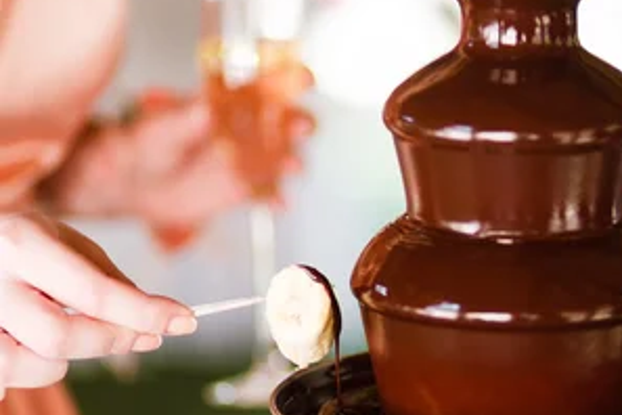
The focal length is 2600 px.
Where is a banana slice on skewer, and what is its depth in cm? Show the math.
Location: (302, 315)
Edge pixels: (294, 267), (311, 361)
Size in pixels = √((311 - 294)² + (361 - 267)²) = 96 px
Real size ≈ 3.8 cm
Distance from the camera = focal length × real size / size in pixels = 2600 × 3.8 / 96 = 102.9 cm
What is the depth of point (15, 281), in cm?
103.2
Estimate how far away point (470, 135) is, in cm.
95.2
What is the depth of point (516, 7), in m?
0.966
